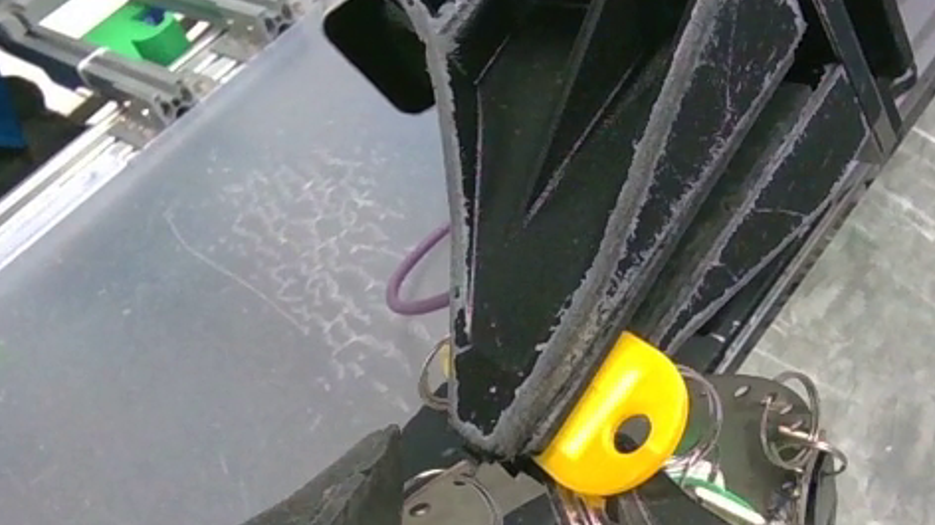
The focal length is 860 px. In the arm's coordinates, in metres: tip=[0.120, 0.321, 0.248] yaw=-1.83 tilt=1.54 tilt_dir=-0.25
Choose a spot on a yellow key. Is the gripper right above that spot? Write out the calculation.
Yellow key: pixel (634, 389)
Going straight down, the gripper lands at: (497, 454)
Error right in the image ≈ 0.027 m
Error up in the image ≈ -0.011 m, after correcting for the viewing angle (in raw pixels, the point is above the landing spot)
Image right, in the arm's axes = (cos(yaw), sin(yaw)) = (cos(-1.83), sin(-1.83)) = (-0.256, -0.967)
Image up, in the arm's axes = (-sin(yaw), cos(yaw)) = (0.967, -0.256)
Move = error right * image right + error up * image up = 0.027 * (-0.256, -0.967) + (-0.011) * (0.967, -0.256) = (-0.018, -0.023) m
New position = tip + move = (0.120, 0.321) + (-0.018, -0.023) = (0.102, 0.298) m
Length of the move = sqrt((-0.018)^2 + (-0.023)^2) = 0.029 m
Lined up (within 0.02 m)? 0.029 >= 0.02, so no
